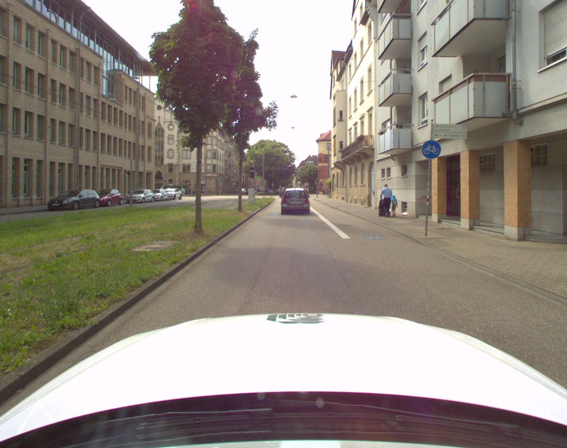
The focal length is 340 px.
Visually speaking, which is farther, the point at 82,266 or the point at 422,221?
the point at 422,221

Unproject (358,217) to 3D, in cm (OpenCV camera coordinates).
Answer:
(417, -43, 1894)

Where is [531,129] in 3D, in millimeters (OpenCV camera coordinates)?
(6539, -2464, 8608)

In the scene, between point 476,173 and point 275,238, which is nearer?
point 275,238

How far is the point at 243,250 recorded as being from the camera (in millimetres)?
8441

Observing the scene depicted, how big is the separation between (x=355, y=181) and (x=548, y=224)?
23.6 metres

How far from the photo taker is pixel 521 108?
28.9 feet

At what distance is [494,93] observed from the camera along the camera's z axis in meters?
9.32

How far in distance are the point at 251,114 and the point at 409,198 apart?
9.57m

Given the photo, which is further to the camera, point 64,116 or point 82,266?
point 64,116

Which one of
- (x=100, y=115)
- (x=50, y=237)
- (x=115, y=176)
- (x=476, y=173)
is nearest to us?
(x=50, y=237)

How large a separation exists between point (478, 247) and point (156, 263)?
7.76 m

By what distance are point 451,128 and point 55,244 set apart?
1165 cm

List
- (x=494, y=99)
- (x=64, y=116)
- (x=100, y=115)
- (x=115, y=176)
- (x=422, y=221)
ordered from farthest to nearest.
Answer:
1. (x=115, y=176)
2. (x=100, y=115)
3. (x=64, y=116)
4. (x=422, y=221)
5. (x=494, y=99)

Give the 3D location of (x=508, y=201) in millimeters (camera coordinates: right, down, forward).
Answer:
(6553, -651, 9799)

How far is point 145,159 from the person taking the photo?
46.0 m

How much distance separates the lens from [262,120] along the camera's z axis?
18.3 m

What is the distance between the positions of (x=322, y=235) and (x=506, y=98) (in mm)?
6643

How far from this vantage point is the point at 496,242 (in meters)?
9.35

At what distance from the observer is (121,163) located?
39494mm

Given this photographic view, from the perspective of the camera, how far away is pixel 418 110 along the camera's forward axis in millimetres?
16173

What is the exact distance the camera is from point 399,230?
12.3 m

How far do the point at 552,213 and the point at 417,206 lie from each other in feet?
24.2
